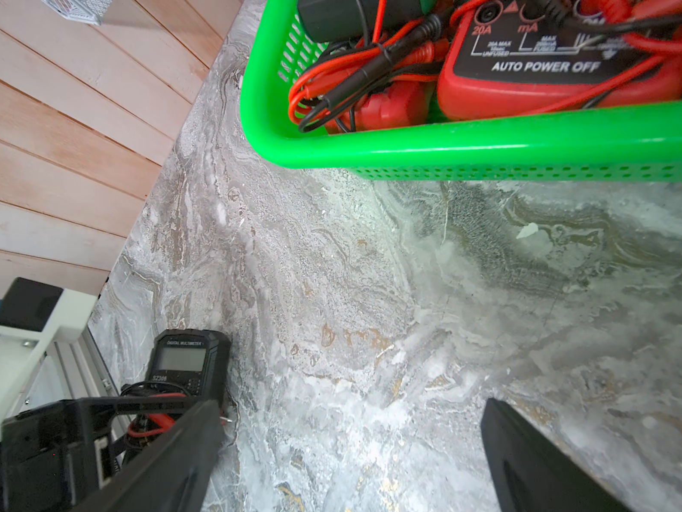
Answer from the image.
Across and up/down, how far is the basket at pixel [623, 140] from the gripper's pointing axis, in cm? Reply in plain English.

Aligning the claw with the basket at pixel [623, 140] in the gripper's own frame takes 8.3 cm to the right and 7.7 cm up.

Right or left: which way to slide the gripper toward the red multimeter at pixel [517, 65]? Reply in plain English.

To grasp the red multimeter at pixel [517, 65], the jaws have to slide right.

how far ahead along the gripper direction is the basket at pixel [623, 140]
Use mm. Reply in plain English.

Only counting the approach direction, the basket at pixel [623, 140] is forward of the fingertip plane by 32 mm.

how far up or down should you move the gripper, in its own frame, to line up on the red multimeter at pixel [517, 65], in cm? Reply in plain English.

The up/down offset of the red multimeter at pixel [517, 65] from the tool axis, in the gripper's own frame, is 10.0 cm up.

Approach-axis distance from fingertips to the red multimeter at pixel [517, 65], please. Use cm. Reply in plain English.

The approach depth from the fingertips to the red multimeter at pixel [517, 65] is about 7.5 cm.

